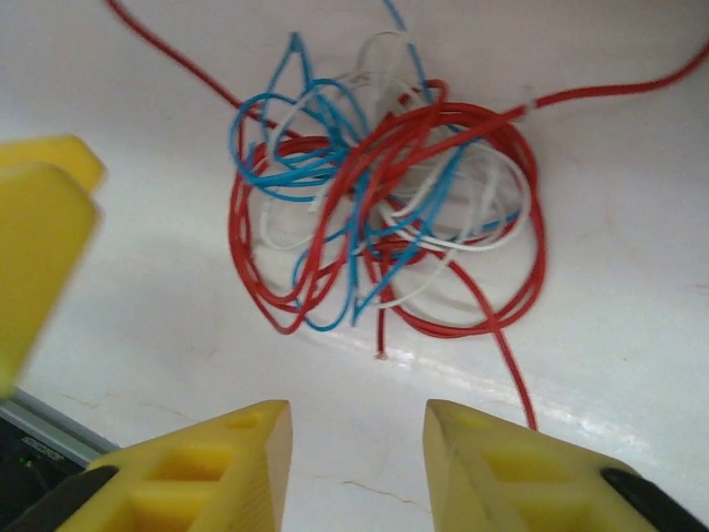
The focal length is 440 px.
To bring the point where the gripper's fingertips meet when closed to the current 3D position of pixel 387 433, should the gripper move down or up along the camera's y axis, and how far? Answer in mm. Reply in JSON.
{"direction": "down", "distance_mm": 52}

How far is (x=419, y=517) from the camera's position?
0.224 m

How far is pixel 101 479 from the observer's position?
6.2 centimetres

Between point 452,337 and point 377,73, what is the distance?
121 mm

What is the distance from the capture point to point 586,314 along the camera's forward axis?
0.568 ft

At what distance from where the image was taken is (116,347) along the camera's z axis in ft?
0.973

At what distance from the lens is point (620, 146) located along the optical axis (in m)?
0.157

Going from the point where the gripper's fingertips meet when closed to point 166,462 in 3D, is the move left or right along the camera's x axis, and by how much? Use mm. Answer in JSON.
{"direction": "left", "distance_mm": 31}

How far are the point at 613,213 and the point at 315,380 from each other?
0.525ft

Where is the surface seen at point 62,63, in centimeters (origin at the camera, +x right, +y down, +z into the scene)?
(-17.8, -12.4, 26.5)

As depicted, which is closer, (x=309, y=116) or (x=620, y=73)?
(x=620, y=73)

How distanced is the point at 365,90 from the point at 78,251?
14.4cm

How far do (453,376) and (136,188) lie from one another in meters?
0.209

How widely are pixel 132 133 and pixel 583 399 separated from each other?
27.1cm

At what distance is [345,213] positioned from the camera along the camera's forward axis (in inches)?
8.05

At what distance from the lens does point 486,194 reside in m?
0.180

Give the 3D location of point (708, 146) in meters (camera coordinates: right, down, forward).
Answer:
(0.122, -0.041, 0.147)

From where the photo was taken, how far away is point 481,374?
0.196m

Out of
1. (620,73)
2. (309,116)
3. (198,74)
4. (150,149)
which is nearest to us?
(620,73)

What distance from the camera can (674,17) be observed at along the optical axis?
0.474 ft

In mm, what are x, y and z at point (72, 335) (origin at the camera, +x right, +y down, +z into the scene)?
(-204, 51, 315)

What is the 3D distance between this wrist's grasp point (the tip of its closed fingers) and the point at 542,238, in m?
0.116

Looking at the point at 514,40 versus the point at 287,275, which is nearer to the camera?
the point at 514,40

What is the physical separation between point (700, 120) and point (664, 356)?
0.283 feet

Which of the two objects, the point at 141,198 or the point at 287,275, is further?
the point at 141,198

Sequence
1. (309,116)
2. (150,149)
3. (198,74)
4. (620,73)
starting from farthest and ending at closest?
(150,149), (198,74), (309,116), (620,73)

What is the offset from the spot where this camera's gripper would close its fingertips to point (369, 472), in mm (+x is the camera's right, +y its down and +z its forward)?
(8, 76, 137)
